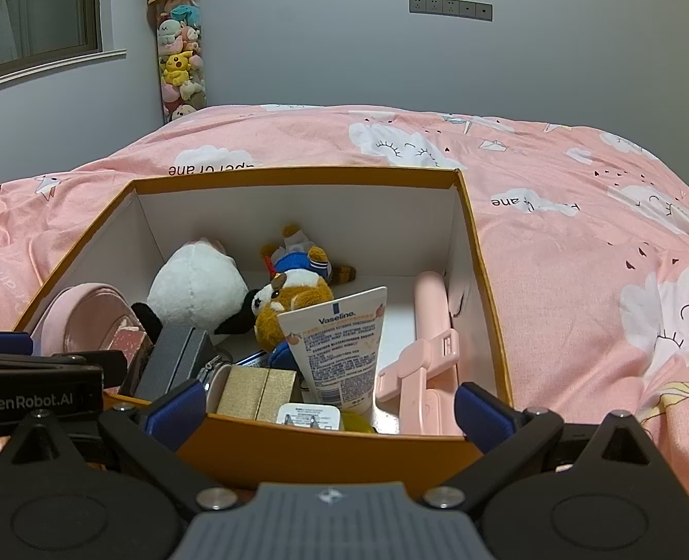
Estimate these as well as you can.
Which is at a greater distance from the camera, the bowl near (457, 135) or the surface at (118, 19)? I can't tell, because I don't see any bowl.
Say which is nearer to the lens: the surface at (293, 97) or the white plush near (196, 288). The white plush near (196, 288), I think.
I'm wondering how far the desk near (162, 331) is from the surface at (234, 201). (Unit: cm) I don't see the desk anywhere in the frame.
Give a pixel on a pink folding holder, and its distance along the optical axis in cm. (429, 350), 23.8 centimeters
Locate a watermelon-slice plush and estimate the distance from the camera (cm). This photo doesn't show any watermelon-slice plush.
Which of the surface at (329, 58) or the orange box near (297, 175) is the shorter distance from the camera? The orange box near (297, 175) is closer.
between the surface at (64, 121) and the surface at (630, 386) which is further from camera The surface at (64, 121).
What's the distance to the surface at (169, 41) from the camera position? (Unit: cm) Approximately 164.4 centimeters.
